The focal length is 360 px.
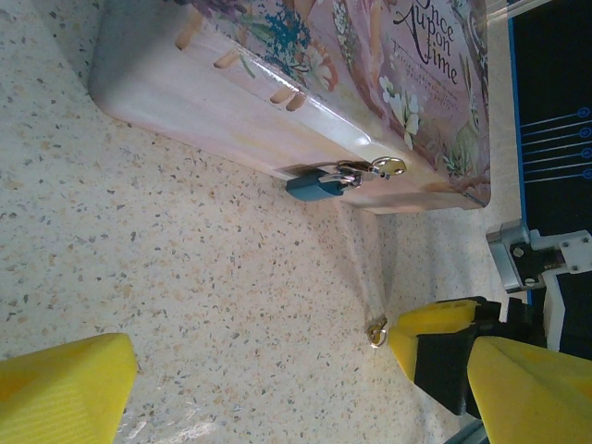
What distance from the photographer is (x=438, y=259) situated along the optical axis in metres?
0.38

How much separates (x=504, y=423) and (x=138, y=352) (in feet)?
0.47

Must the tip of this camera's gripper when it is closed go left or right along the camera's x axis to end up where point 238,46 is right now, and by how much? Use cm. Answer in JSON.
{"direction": "left", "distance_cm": 1.8}

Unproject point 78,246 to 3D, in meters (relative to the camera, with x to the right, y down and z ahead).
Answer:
(-0.090, 0.010, 0.148)

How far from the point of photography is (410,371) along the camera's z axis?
0.828ft

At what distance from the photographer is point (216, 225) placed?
19.5 cm

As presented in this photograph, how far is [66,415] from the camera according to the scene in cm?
6.8

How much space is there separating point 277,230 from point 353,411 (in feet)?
0.49

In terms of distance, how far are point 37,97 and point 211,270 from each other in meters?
0.11

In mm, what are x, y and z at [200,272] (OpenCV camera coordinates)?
(-50, 26, 186)

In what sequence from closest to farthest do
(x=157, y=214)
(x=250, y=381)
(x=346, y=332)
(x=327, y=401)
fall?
1. (x=157, y=214)
2. (x=250, y=381)
3. (x=327, y=401)
4. (x=346, y=332)

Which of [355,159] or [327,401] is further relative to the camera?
[327,401]

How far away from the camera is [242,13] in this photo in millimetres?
108

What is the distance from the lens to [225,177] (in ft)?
0.66

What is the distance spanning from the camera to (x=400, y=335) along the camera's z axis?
0.862 ft

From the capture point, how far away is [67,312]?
0.14 m

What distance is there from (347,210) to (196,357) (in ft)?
0.50

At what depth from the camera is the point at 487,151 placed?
258 millimetres

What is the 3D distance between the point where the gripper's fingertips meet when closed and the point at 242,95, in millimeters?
88

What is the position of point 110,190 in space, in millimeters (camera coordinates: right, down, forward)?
(-82, -14, 159)

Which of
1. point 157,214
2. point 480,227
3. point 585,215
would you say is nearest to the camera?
point 157,214

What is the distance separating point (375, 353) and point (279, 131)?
0.21 metres

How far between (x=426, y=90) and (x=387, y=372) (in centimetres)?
22.0

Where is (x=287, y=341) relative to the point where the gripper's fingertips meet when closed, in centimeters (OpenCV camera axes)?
(-0.7, 4.0, 13.0)

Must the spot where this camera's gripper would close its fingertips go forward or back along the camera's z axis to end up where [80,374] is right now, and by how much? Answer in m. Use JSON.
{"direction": "back", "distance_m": 0.021}

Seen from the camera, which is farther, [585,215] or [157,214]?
[585,215]

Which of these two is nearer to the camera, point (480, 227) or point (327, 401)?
point (327, 401)
